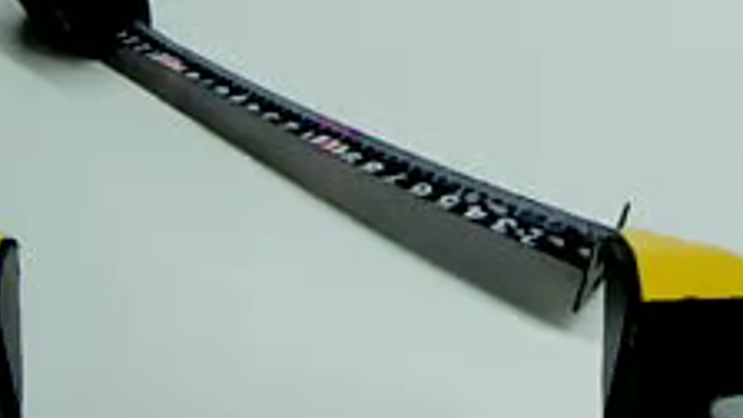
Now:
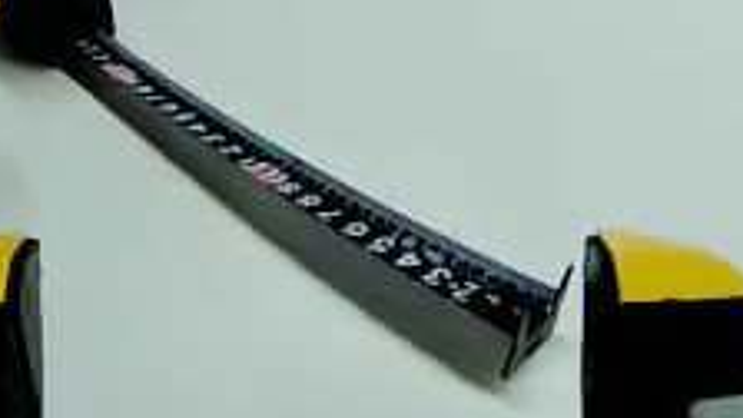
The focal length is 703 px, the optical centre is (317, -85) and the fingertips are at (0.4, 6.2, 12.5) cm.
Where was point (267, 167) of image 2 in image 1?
[326, 139]
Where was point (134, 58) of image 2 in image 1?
[176, 46]
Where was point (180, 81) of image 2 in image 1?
[225, 65]
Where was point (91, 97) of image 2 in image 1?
[134, 85]
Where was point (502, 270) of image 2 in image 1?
[564, 216]
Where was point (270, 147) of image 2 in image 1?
[326, 121]
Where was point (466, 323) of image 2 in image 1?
[536, 263]
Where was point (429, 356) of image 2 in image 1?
[498, 300]
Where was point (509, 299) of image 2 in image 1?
[573, 241]
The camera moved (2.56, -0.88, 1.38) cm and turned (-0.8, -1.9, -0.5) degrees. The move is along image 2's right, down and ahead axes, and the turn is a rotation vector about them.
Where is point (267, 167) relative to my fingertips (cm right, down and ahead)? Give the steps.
In image 1: (326, 139)
Lens distortion: small
Corrected for the turn = (326, 139) rotated by (0.8, 1.9, 0.5) degrees = (347, 129)
Disparity in x = 347 − 267 = 80 px
Pixels from centre = 347 − 317 = 30 px
Depth = (focal length × move right − pixels from centre × move ahead) ÷ disparity = (703 × 2.56 − 30 × 1.38) ÷ 80 = (1799.68 − 41.4) ÷ 80 = 1758.28 ÷ 80 = 22.0 cm
Right of the camera ≈ -1.7 cm
Down from the camera ≈ 8.3 cm
From the fingertips = (right, down, depth) − fingertips = (-1.7, 8.3, 22.0) − (0.4, 6.2, 12.5) = (-2.1, 2.1, 9.5) cm
Is that point where the fingertips would close? no
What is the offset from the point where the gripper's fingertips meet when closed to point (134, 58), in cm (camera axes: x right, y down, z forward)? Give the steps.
In image 1: (176, 46)
Lens distortion: small
Corrected for the turn = (176, 46) rotated by (0.8, 1.9, 0.5) degrees = (199, 34)
Disparity in x = 199 − 134 = 65 px
Pixels from centre = 199 − 317 = -118 px
Depth = (focal length × move right − pixels from centre × move ahead) ÷ disparity = (703 × 2.56 − (-118) × 1.38) ÷ 65 = (1799.68 − (-162.84)) ÷ 65 = 1962.52 ÷ 65 = 30.2 cm
Right of the camera ≈ -8.2 cm
Down from the camera ≈ 6.4 cm
From the fingertips = (right, down, depth) − fingertips = (-8.2, 6.4, 30.2) − (0.4, 6.2, 12.5) = (-8.6, 0.2, 17.7) cm
Is that point where the fingertips would close? no
